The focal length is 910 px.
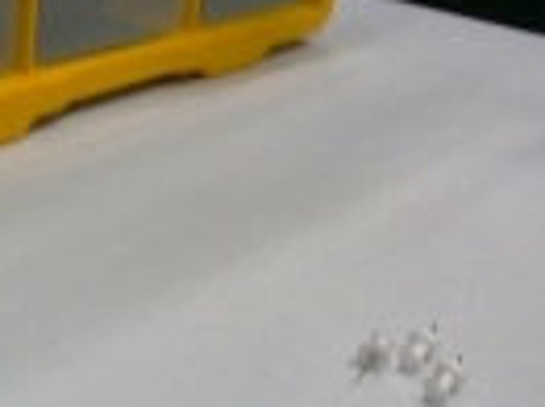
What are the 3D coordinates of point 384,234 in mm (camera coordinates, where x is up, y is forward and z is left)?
(-12, 367, -40)

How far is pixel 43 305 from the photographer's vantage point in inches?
10.91

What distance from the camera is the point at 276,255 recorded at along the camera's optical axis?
337mm

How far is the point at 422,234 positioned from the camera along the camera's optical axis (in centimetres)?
37.3

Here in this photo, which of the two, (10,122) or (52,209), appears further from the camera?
(10,122)

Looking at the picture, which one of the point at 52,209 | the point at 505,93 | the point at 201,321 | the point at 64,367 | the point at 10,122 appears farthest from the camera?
the point at 505,93

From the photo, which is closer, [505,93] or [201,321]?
[201,321]

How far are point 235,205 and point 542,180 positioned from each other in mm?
155

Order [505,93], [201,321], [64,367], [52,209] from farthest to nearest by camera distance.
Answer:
1. [505,93]
2. [52,209]
3. [201,321]
4. [64,367]

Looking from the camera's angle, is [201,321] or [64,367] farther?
[201,321]

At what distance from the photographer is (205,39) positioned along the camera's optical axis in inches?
19.15

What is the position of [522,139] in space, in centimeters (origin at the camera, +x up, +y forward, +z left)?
(3.2, 48.9, -11.8)

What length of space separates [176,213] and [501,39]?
37.9 centimetres

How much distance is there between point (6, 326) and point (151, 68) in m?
0.221

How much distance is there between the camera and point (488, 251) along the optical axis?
1.219 ft

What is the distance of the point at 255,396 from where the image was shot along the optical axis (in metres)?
0.261

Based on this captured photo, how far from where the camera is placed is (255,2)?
1.761 ft

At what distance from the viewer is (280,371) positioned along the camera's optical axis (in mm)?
274

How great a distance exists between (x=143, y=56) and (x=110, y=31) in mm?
22

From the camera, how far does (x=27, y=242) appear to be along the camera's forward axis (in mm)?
309

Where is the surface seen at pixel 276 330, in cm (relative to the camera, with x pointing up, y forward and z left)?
(-4.0, 29.3, 0.0)

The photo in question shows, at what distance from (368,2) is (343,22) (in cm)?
7.6

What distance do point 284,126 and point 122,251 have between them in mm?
156
